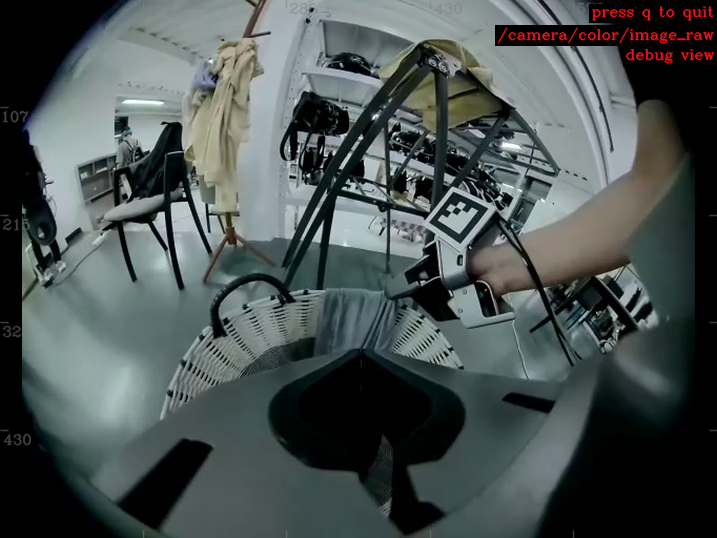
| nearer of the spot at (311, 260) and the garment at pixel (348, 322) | the garment at pixel (348, 322) |
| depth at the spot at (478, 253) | 6 inches |
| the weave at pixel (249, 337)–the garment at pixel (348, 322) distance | 7 inches |
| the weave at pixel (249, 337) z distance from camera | 9 inches |
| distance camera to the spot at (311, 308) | 11 inches |
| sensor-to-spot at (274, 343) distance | 11 inches |
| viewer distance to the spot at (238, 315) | 8 inches |
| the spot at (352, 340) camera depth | 11 inches |
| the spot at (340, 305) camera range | 11 inches |
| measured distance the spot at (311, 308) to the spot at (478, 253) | 10 inches |
